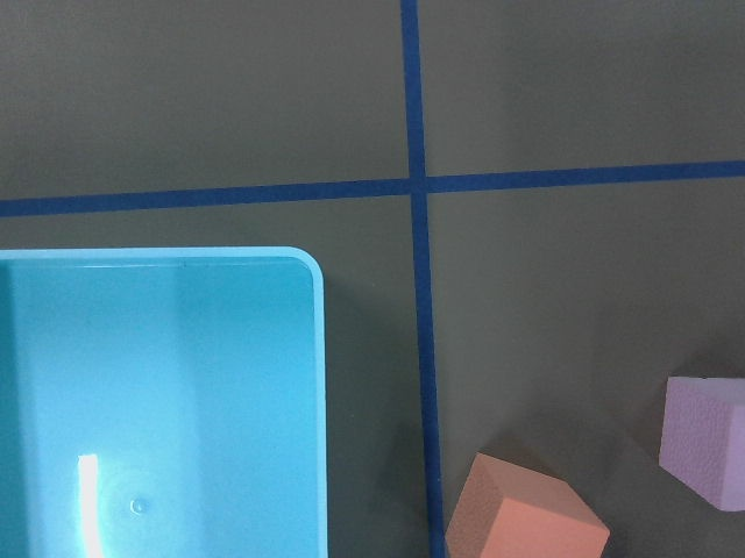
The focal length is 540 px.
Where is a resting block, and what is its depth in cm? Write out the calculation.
Pixel: (702, 450)
Edges: (701, 378), (701, 495)
Apparent span = 495 - 378 = 117 px
Actual span ≈ 7.0 cm
Depth = focal length * actual span / apparent span = 540 * 7.0 / 117 = 32.3 cm
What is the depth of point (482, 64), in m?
0.326
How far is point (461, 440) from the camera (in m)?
0.343
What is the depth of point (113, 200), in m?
0.324
